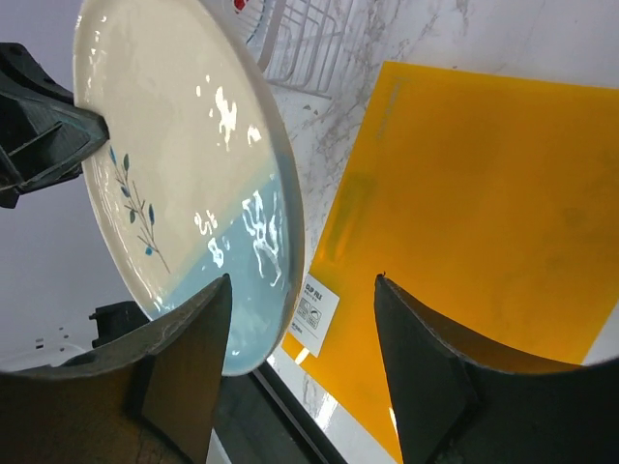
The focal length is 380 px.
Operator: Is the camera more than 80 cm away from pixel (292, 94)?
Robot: No
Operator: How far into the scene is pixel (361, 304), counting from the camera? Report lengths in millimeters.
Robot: About 353 mm
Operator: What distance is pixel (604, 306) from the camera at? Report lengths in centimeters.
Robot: About 22.4 cm
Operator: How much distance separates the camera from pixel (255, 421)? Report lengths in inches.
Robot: About 18.4 in
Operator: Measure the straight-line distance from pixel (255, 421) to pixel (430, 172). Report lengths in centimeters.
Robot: About 36.5 cm
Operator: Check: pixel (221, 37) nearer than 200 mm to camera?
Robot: Yes
